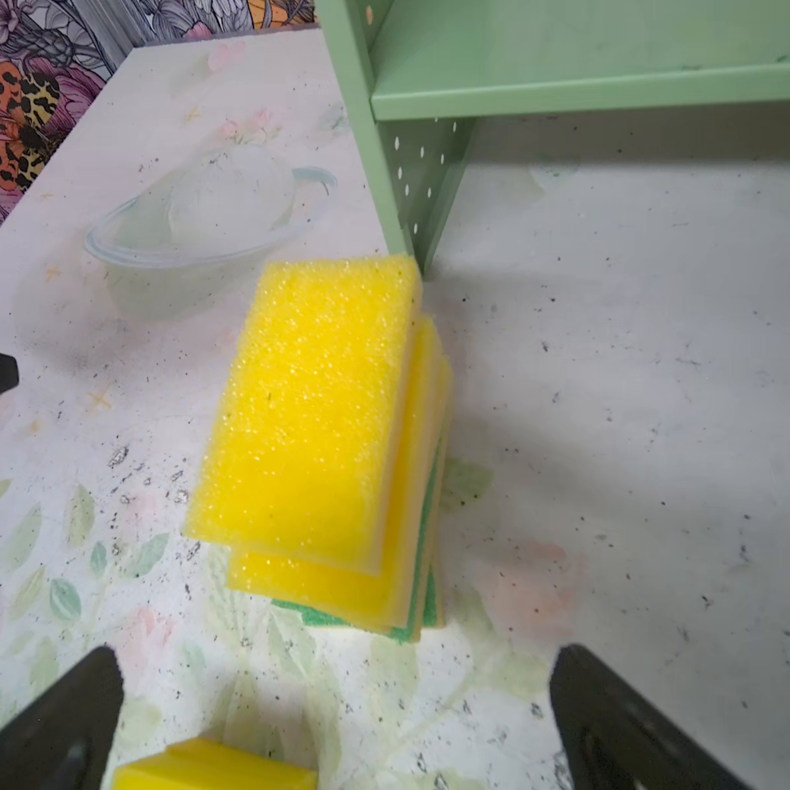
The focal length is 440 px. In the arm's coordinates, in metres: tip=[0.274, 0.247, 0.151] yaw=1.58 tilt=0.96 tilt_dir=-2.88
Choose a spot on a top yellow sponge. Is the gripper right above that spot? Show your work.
Top yellow sponge: pixel (303, 446)
Going straight down, the gripper lands at: (428, 656)
Offset right in the image ≈ -0.021 m
Offset up in the image ≈ 0.063 m
Image right, in the arm's axes = (cos(yaw), sin(yaw)) = (cos(1.58), sin(1.58)) = (-0.009, 1.000)
Image up, in the arm's axes = (-sin(yaw), cos(yaw)) = (-1.000, -0.009)
Move = offset right · image right + offset up · image up = -0.021 · (-0.009, 1.000) + 0.063 · (-1.000, -0.009) = (-0.063, -0.022) m
Target = tip + move = (0.274, 0.247) + (-0.063, -0.022) = (0.211, 0.225) m
Distance to move = √((-0.063)² + (-0.022)²) = 0.067 m
Lined up (within 0.02 m)? 0.067 ≥ 0.02, so no
